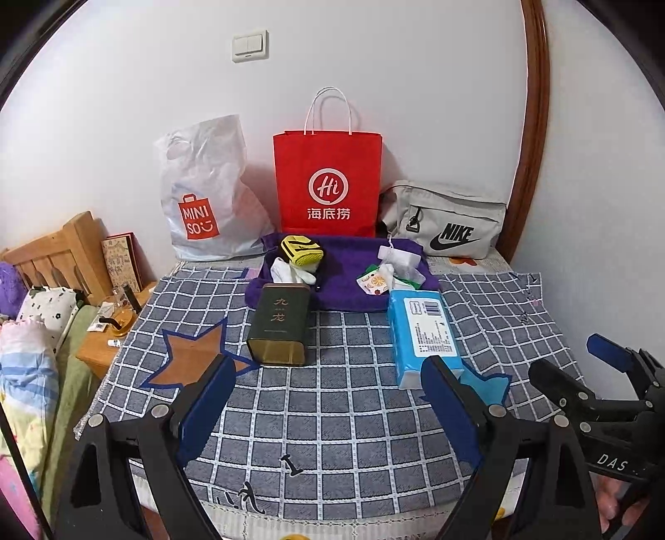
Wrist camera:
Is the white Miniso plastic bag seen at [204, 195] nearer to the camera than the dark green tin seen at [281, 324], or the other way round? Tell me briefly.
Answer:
Closer: the dark green tin
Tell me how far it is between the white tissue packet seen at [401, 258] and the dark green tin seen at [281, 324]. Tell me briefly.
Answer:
I get 28.8 cm.
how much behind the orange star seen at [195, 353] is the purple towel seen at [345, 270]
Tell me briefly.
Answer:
My estimate is 17.7 cm.
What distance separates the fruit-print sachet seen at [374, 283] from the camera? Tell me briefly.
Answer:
Close to 49.3 cm.
